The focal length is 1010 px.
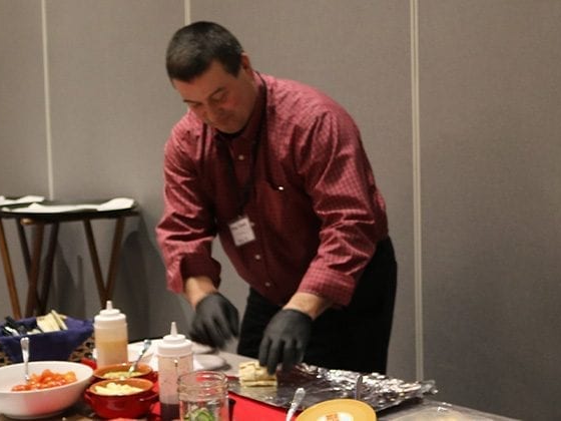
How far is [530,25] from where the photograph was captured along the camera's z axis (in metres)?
2.83

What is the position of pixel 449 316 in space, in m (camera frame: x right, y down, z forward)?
(0.54, 0.34, 3.21)

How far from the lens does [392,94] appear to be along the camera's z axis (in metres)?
3.30

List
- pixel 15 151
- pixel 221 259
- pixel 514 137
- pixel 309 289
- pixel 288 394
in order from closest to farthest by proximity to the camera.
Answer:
1. pixel 288 394
2. pixel 309 289
3. pixel 514 137
4. pixel 221 259
5. pixel 15 151

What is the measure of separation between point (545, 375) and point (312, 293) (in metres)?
1.06

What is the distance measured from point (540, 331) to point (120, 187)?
91.8 inches

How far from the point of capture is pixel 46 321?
227cm

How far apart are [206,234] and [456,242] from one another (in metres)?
0.96

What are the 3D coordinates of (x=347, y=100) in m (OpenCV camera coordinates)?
(0.23, -0.38, 3.46)

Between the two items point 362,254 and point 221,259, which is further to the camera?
point 221,259

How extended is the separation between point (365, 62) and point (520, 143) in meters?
0.69

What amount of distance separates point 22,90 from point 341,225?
11.2 ft

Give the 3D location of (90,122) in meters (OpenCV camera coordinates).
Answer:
(-0.88, -0.41, 4.83)

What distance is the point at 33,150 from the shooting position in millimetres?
5311

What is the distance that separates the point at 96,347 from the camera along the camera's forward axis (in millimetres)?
2085

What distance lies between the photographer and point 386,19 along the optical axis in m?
3.28

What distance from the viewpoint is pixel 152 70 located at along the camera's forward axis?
4372 mm

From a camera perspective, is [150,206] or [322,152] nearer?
[322,152]

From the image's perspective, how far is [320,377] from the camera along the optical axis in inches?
77.3

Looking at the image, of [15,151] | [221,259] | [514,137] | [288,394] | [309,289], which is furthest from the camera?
[15,151]

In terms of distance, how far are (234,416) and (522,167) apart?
1.47 meters

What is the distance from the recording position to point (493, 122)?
117 inches
